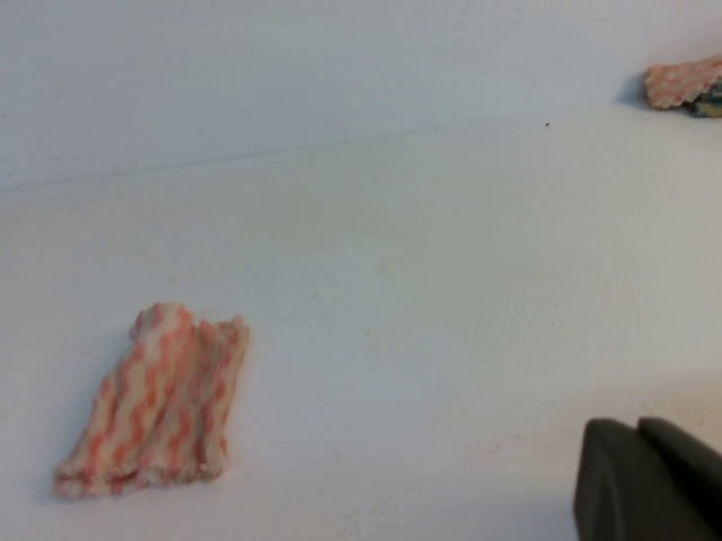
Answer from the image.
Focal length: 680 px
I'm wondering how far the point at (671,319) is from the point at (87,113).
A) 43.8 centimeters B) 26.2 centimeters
A)
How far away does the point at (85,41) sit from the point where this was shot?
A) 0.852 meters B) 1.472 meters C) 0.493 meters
C)
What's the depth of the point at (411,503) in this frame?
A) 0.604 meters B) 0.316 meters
B)
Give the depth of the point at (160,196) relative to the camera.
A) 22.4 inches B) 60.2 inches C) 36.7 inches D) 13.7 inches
A)
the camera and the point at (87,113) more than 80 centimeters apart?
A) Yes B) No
B)
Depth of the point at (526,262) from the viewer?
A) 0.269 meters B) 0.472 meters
B)
